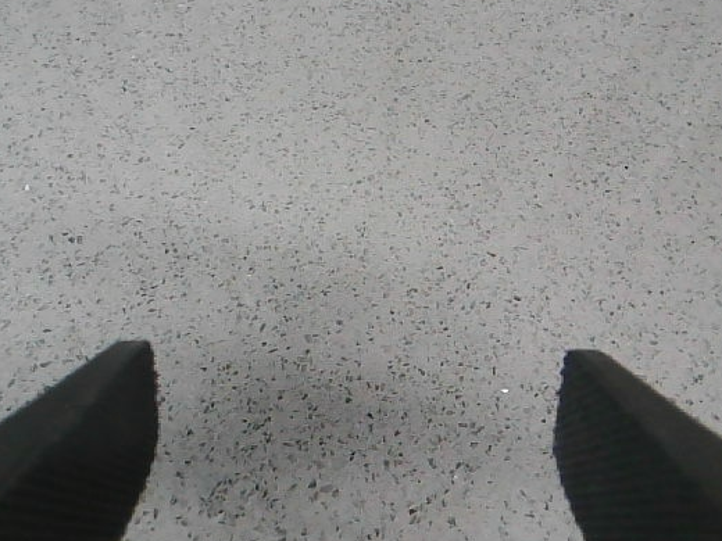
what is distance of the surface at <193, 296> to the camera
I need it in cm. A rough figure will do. Its depth is about 30 cm.
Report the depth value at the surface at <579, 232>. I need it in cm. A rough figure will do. 33 cm.
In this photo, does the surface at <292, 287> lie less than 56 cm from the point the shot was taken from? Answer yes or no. Yes
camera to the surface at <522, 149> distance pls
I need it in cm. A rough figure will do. Its depth is about 35 cm.
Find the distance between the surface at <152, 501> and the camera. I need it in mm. It's roughly 256 mm from the lens.
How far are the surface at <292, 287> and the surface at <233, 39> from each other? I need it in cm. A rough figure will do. Close to 16 cm.
